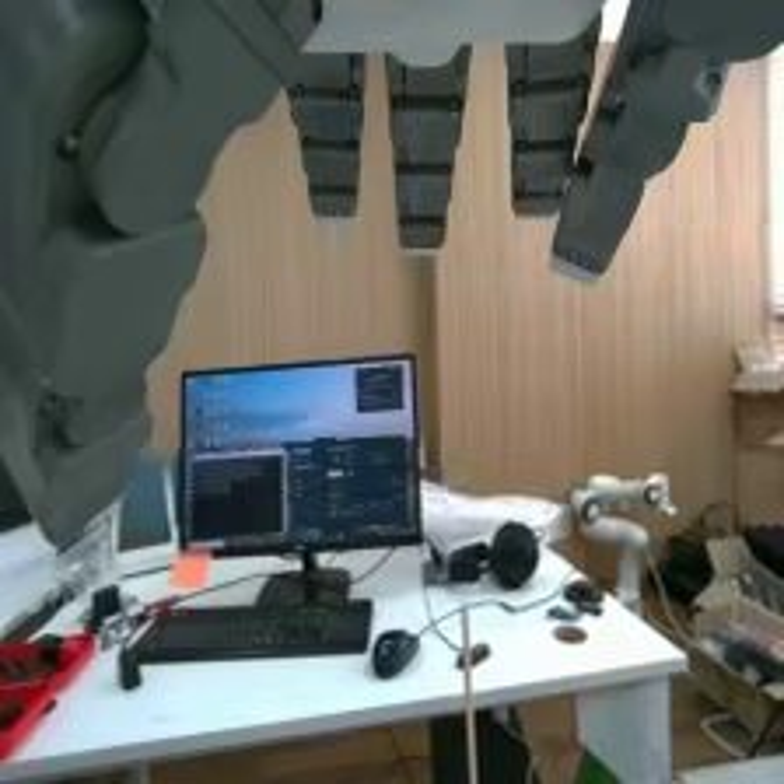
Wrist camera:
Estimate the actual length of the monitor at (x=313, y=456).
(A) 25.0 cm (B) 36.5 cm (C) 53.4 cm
C
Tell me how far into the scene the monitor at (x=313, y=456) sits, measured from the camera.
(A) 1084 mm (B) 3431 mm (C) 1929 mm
A
